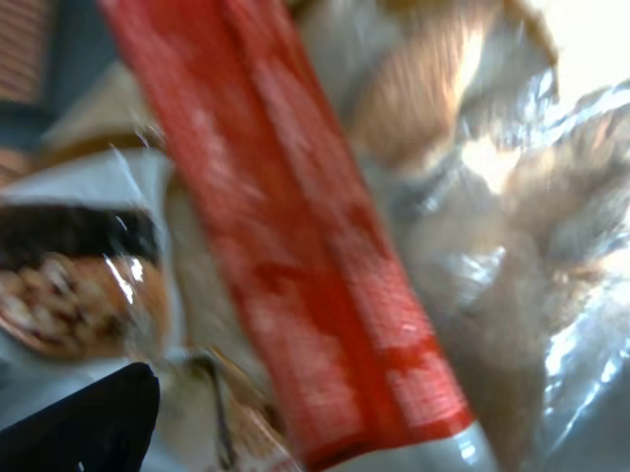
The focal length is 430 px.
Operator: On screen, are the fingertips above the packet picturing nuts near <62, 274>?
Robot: no
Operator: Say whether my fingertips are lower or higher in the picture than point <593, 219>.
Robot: lower
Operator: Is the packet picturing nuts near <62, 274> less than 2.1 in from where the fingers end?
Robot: no
